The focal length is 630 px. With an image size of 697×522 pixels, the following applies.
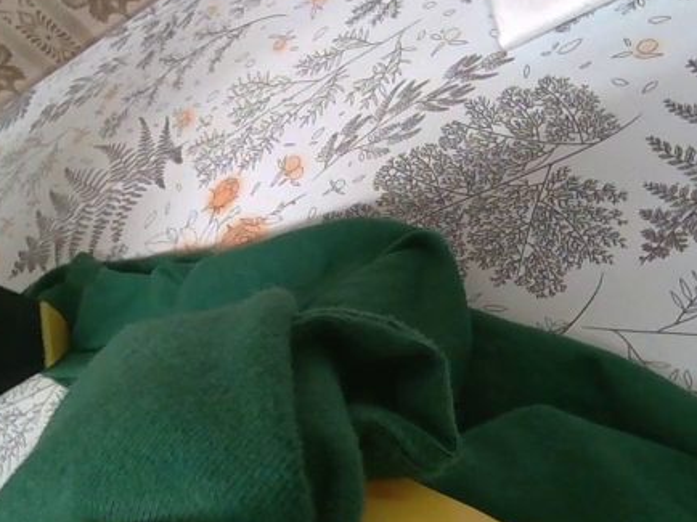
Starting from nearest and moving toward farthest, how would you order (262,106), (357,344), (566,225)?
(357,344) < (566,225) < (262,106)

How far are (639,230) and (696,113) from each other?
5.4 cm

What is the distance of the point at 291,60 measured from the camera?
1.247 ft

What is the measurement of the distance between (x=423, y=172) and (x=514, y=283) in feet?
0.241

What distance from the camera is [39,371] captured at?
312mm

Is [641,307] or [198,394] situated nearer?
[198,394]

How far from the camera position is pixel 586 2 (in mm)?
287

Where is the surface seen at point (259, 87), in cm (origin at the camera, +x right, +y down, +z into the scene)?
(-5.5, -10.7, 38.4)

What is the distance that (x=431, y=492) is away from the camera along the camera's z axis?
8.1 cm

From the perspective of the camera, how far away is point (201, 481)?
0.214 feet

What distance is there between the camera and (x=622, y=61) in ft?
0.918

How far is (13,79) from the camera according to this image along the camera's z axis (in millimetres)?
561

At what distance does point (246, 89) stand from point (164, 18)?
5.43 inches

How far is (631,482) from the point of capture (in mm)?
178

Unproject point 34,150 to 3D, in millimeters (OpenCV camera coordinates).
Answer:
(-251, -89, 479)

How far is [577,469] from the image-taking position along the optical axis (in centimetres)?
18.1

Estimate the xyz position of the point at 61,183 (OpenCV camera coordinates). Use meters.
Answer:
(-0.209, -0.056, 0.440)

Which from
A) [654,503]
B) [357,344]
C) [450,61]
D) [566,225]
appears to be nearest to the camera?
[357,344]

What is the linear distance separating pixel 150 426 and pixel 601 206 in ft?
0.743

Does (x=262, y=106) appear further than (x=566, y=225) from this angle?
Yes

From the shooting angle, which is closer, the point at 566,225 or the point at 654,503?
the point at 654,503

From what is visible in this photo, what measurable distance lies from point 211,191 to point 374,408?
11.68 inches
